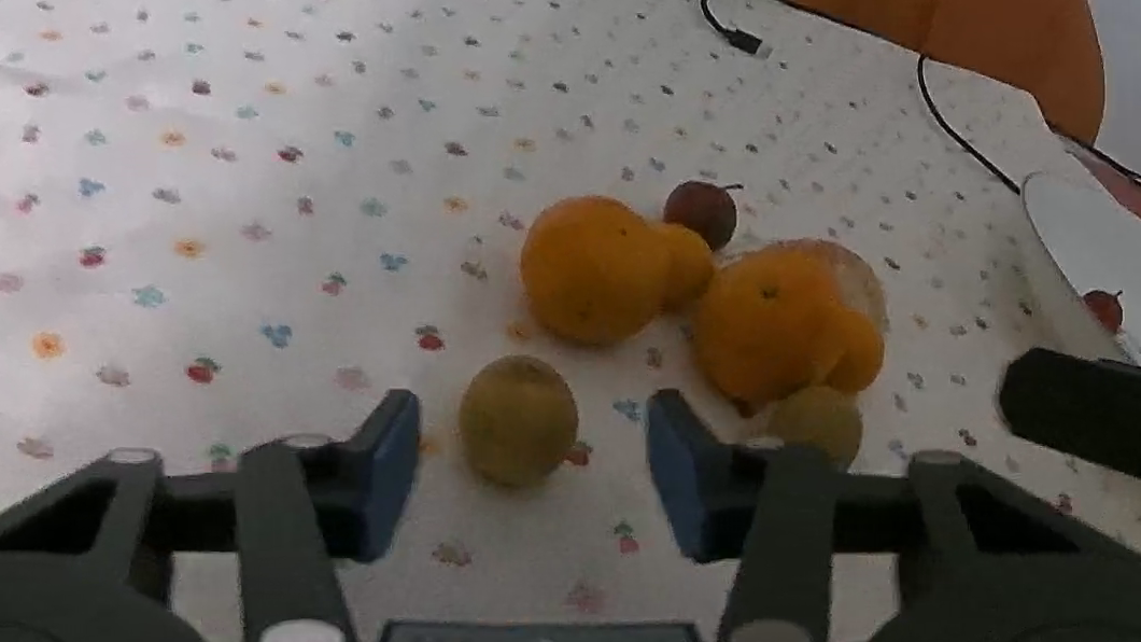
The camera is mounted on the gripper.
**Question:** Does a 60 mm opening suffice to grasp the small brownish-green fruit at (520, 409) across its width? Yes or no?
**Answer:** Yes.

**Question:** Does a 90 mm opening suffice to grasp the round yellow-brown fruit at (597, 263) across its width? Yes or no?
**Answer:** Yes.

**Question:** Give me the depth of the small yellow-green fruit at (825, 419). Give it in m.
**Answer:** That's 0.189 m.

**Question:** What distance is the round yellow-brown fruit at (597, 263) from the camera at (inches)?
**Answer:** It's 7.9 in away.

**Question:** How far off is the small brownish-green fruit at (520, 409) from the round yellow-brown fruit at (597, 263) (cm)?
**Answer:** Looks like 5.1 cm.

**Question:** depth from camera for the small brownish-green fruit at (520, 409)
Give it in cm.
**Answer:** Estimated at 16.2 cm.

